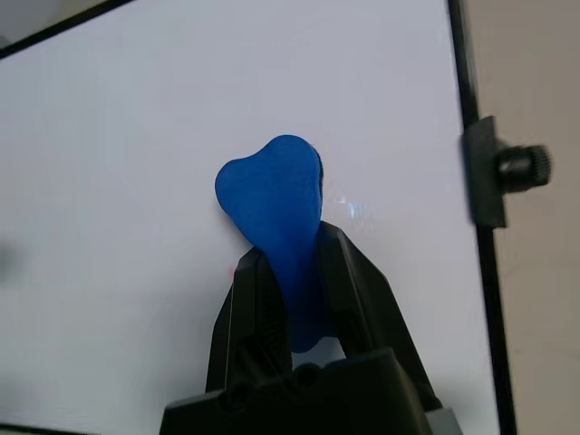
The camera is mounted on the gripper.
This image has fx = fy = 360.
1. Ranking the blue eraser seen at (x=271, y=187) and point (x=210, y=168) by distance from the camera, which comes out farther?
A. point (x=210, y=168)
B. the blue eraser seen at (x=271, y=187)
A.
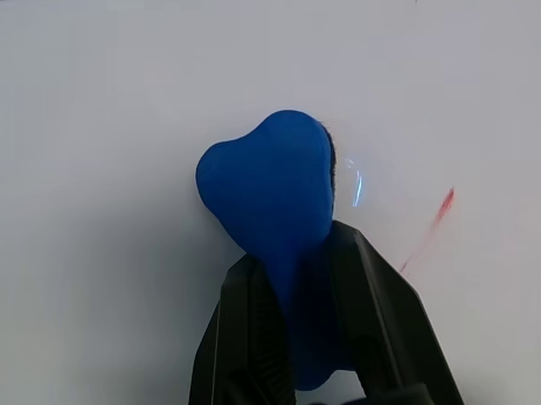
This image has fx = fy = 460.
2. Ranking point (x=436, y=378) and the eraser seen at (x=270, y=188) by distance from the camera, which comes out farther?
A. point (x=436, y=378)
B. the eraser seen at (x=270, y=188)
B.
